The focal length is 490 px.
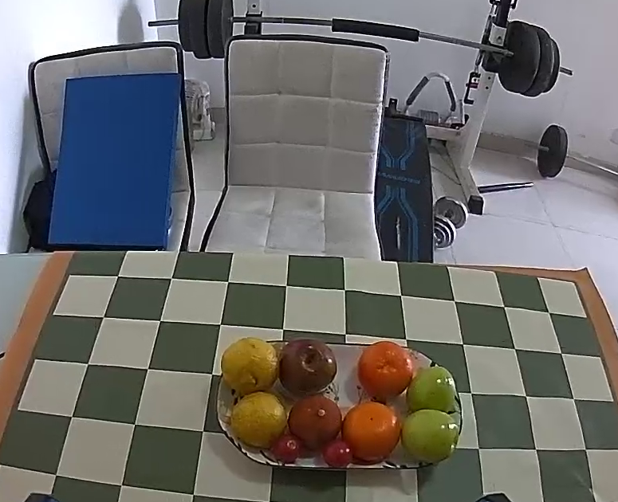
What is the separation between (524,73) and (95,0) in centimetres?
157.0

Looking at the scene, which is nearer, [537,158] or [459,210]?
[459,210]

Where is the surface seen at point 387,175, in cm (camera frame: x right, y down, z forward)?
(29.6, -29.2, 183.2)

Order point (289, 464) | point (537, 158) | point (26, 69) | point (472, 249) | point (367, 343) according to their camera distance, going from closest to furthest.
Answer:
point (289, 464) → point (367, 343) → point (26, 69) → point (472, 249) → point (537, 158)

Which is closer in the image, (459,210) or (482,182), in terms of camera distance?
(459,210)

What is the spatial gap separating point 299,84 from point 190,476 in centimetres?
95.7

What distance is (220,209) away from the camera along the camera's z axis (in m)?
1.219

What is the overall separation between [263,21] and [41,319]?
5.157ft

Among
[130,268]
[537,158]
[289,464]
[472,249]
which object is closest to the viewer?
[289,464]

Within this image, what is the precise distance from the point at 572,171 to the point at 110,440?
2.712m

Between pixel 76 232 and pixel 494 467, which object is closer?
pixel 494 467

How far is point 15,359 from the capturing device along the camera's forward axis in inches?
20.79

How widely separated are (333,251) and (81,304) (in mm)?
653

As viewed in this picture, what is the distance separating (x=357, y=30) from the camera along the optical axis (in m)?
1.744

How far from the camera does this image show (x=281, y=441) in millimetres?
445

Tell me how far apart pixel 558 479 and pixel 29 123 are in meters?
1.316

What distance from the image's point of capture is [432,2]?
195.9cm

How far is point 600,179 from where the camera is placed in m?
2.469

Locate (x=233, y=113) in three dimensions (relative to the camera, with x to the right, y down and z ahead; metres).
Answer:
(-0.181, -0.350, 1.185)

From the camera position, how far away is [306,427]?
0.447 metres

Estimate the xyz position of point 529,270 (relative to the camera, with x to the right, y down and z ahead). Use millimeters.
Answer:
(351, 18, 726)

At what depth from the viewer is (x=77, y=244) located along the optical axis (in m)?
1.033

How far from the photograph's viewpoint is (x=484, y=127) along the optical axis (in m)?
2.417
